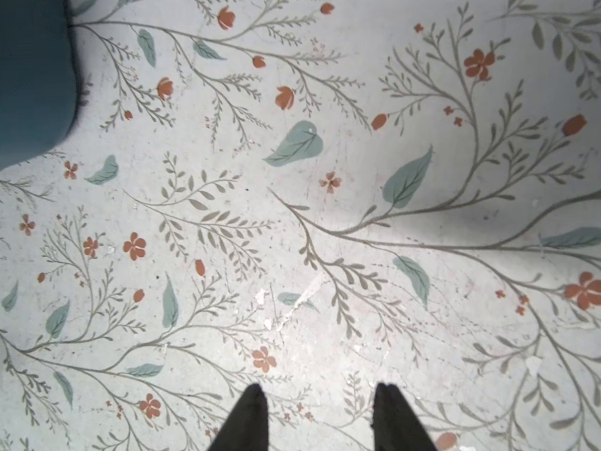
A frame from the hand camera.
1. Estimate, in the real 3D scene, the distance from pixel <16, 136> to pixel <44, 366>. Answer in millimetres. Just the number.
152
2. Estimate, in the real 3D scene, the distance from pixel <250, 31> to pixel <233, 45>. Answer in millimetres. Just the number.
12
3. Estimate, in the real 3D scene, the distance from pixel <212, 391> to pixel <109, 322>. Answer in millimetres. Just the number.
83
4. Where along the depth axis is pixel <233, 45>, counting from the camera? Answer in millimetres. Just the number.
190
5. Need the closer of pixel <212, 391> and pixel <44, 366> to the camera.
pixel <212, 391>
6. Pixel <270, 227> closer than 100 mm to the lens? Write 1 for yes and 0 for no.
0
